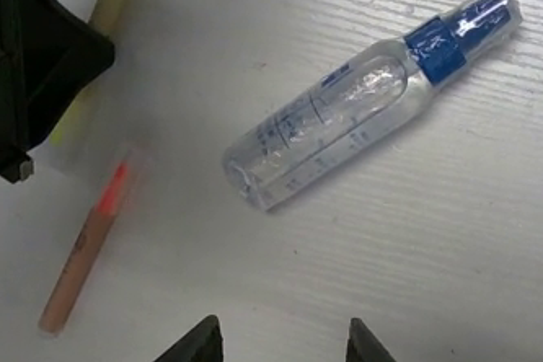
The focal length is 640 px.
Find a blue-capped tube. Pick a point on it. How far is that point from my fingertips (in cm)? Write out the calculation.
Where the fingertips would meet: pixel (283, 332), depth ≈ 14.9 cm
Blue-capped tube: pixel (384, 87), depth ≈ 24.7 cm
Ahead = object depth − fingertip depth = 24.7 − 14.9 = 9.8 cm
Right of the fingertips ≈ 3.5 cm
Down from the fingertips ≈ -8.4 cm
Distance = √(ahead² + right² + down²) = √(9.8² + 3.5² + (-8.4)²) = 13.4 cm
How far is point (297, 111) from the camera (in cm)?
25.9
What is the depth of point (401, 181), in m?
0.278
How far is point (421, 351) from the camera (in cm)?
28.9
